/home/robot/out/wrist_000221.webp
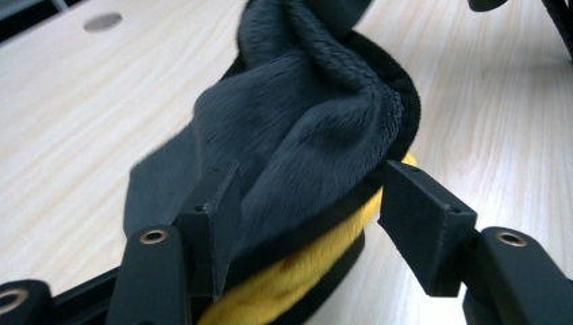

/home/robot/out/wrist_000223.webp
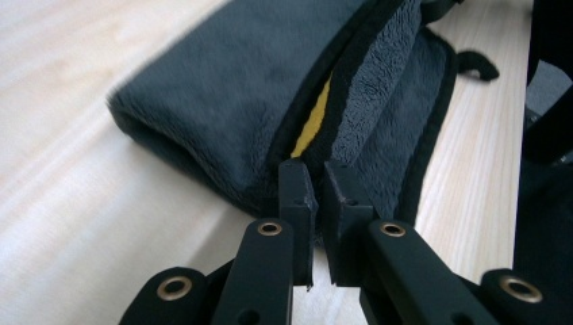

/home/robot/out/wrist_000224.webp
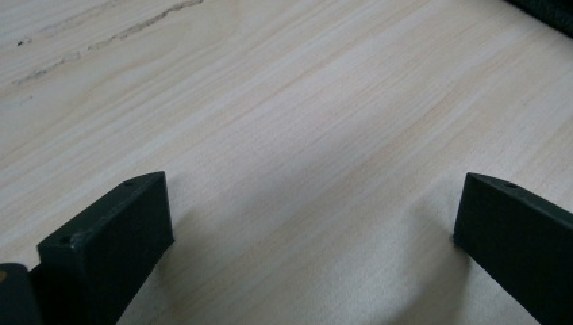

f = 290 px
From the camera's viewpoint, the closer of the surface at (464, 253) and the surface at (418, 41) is the surface at (464, 253).
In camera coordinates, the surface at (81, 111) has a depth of 119 mm.
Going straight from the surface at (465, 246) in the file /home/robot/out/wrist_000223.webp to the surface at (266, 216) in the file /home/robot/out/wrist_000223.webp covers 125 mm.
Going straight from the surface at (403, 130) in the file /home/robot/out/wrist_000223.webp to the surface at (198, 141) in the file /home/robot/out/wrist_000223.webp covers 120 mm.
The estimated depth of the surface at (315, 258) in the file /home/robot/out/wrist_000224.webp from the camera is 93 mm.
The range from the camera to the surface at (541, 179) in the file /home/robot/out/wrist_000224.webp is 104 mm.
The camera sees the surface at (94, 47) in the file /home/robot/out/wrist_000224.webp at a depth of 136 mm.
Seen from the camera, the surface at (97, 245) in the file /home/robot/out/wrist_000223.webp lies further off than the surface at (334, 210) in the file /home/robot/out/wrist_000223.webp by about 33 mm.
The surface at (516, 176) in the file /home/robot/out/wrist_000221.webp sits 193 mm from the camera.
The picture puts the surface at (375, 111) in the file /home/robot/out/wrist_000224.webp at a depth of 118 mm.
